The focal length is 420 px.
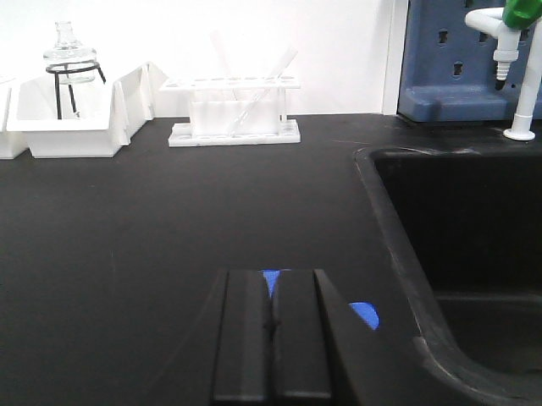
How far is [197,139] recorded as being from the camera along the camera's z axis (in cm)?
69.2

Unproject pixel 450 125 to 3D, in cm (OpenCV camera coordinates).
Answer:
(30.3, -10.7, 72.0)

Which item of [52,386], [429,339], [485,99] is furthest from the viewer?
[485,99]

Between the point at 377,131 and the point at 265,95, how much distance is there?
0.206m

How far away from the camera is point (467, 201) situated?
0.662 meters

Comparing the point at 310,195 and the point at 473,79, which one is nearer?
the point at 310,195

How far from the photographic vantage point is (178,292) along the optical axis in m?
0.370

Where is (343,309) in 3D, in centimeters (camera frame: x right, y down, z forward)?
(1.6, 2.7, 9.5)

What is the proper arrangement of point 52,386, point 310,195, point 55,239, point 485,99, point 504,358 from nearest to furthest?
1. point 52,386
2. point 55,239
3. point 310,195
4. point 504,358
5. point 485,99

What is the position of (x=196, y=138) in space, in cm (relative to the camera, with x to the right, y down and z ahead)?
(-12.5, -8.4, 69.7)

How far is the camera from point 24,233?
467mm

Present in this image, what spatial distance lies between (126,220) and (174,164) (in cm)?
15.8

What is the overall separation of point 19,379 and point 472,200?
0.621 meters

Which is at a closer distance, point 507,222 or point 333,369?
point 333,369

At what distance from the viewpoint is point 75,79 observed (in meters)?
0.656

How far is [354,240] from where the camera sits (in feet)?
1.426

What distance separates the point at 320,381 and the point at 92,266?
378 millimetres

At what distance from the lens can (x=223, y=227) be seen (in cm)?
46.3

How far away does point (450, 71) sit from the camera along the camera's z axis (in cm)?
75.7

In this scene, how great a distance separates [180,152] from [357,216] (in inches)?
12.49

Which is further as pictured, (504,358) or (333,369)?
(504,358)

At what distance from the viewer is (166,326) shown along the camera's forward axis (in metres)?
0.333

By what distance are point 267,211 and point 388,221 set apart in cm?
13.7
